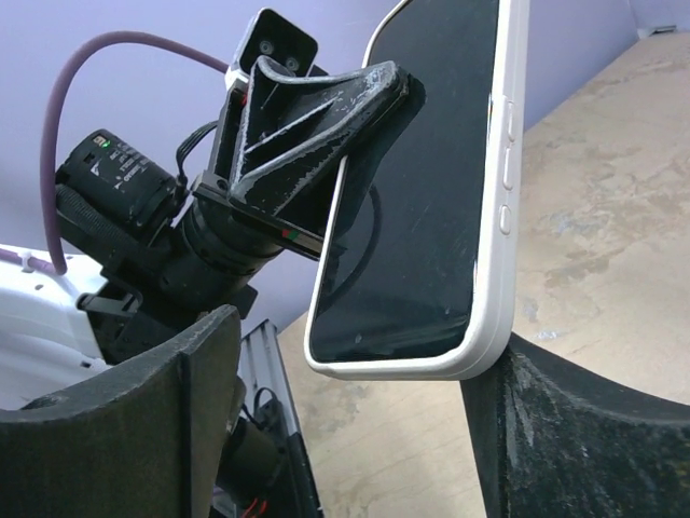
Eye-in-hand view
[request] What's the 3D distance pixel (636,171) to pixel (287,346)?
[reply] Approximately 18.5 in.
[request] Is pixel (371,242) or pixel (28,302) the nearer one?
[reply] The closer one is pixel (371,242).
[request] Tell me the distance from the viewpoint to pixel (287,346).
[reply] About 25.7 in from the camera.
